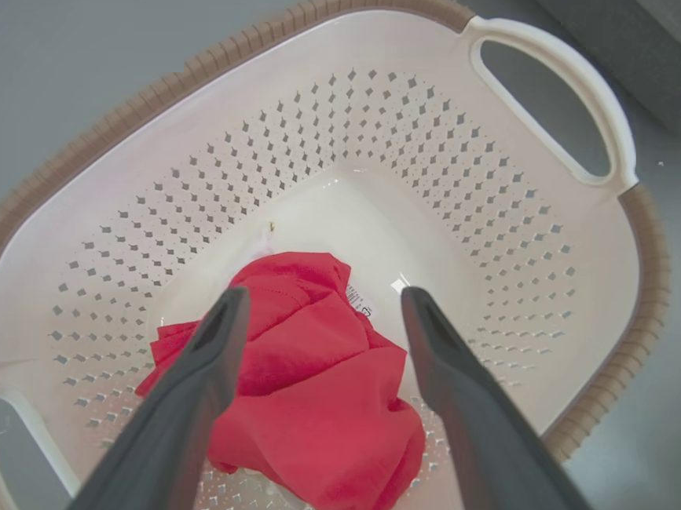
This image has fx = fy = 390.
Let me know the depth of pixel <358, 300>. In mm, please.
336 millimeters

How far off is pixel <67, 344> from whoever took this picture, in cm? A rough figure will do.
21 centimeters

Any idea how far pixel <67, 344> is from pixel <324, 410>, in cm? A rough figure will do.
15 centimeters

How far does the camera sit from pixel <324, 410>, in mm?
197 millimeters

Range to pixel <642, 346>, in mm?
165 millimeters

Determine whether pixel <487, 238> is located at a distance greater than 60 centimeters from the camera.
no

